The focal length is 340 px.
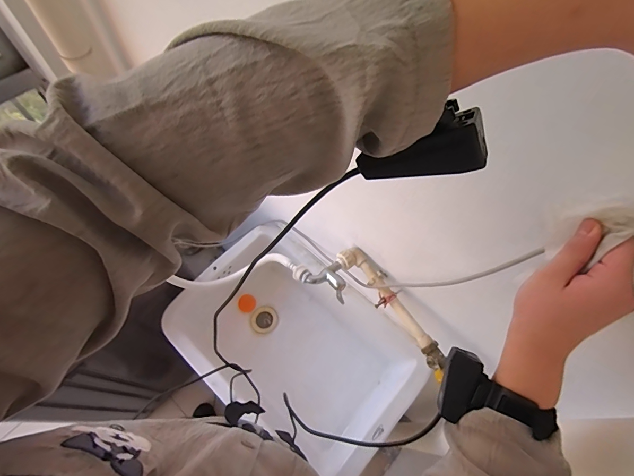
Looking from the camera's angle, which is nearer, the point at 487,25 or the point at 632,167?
the point at 487,25

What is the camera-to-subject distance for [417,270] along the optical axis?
0.623 m

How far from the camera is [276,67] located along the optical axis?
15.5cm

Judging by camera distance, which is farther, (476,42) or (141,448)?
(141,448)

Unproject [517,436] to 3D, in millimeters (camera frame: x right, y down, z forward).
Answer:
(178, 176, 302)

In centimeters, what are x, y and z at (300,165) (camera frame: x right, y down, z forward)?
(-1.0, -4.2, 19.6)

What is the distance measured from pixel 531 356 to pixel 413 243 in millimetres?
295

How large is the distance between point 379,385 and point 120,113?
953 mm

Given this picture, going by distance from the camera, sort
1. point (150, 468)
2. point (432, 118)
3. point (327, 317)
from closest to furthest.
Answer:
point (432, 118)
point (150, 468)
point (327, 317)

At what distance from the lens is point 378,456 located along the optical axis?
4.648 feet

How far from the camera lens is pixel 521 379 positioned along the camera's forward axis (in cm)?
31.8

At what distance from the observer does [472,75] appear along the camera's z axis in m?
0.156

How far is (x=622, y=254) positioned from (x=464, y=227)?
0.638 feet

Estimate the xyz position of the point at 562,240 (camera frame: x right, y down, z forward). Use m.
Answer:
(0.240, 0.003, 0.332)

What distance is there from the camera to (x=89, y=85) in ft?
0.574

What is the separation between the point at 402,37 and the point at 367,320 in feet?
3.107

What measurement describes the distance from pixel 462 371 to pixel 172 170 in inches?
13.05

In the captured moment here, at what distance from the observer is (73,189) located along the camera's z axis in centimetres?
16.8

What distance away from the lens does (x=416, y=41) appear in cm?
13.1

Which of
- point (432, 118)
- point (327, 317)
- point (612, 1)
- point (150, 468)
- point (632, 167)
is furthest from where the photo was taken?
point (327, 317)

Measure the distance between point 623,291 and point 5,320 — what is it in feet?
1.403

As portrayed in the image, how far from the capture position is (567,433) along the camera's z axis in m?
0.423
